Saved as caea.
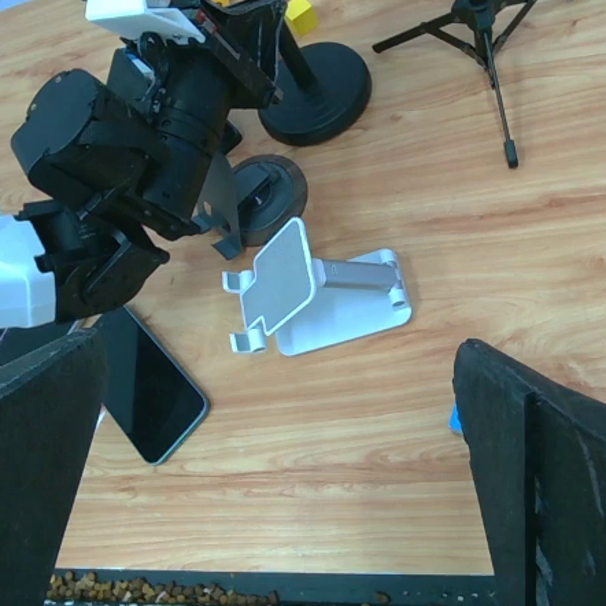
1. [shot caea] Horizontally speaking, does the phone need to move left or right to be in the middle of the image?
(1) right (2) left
(1) right
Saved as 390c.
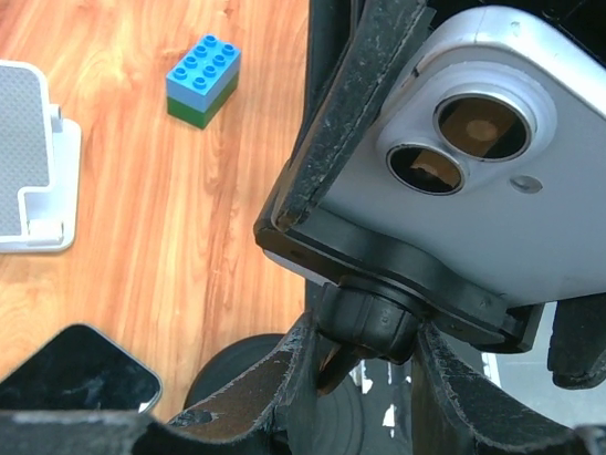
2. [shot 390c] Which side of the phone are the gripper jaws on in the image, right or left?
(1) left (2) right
(1) left
